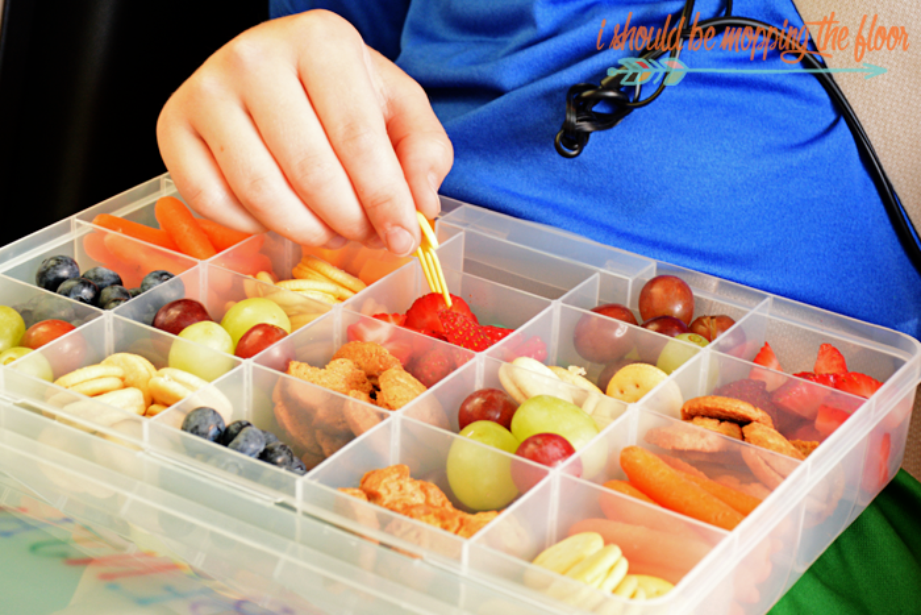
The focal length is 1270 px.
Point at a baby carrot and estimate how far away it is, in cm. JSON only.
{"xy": [675, 489], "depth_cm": 38.3}
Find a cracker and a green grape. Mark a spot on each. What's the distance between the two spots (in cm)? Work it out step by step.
Cracker: pixel (725, 410), depth: about 42.1 cm
Green grape: pixel (561, 426), depth: about 41.1 cm
Gap in the image plane: about 5.6 cm
Depth gap = 42.1 - 41.1 = 1.0 cm
Distance = sqrt(gap in the image plane^2 + depth gap^2) = sqrt(5.6^2 + 1.0^2) = 5.7 cm
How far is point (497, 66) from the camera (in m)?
0.549
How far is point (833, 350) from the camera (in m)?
0.467
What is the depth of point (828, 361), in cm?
46.5
